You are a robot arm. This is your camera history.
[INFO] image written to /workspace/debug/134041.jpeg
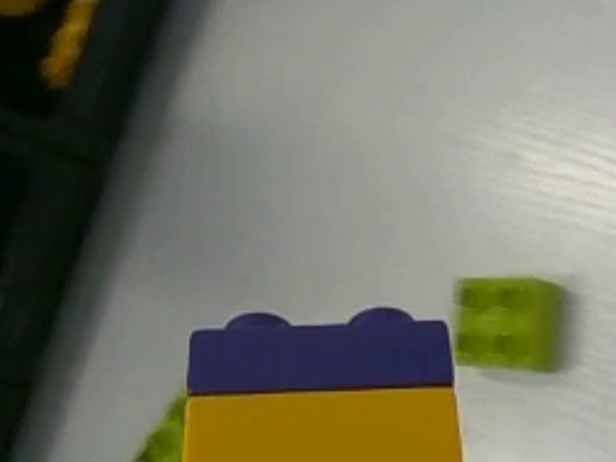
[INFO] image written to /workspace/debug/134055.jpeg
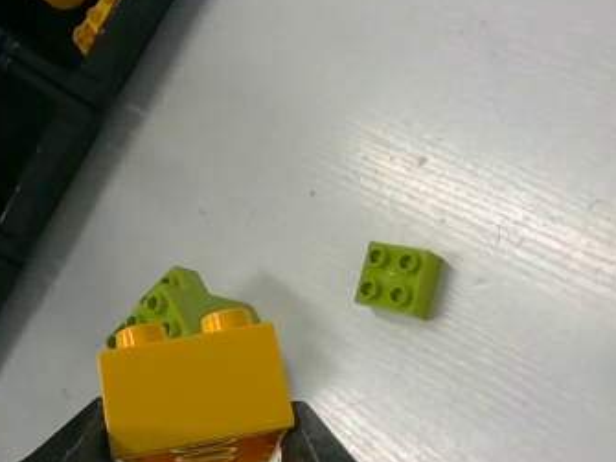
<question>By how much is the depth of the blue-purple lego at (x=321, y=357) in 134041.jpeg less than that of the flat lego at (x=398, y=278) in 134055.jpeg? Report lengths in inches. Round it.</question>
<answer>9 in</answer>
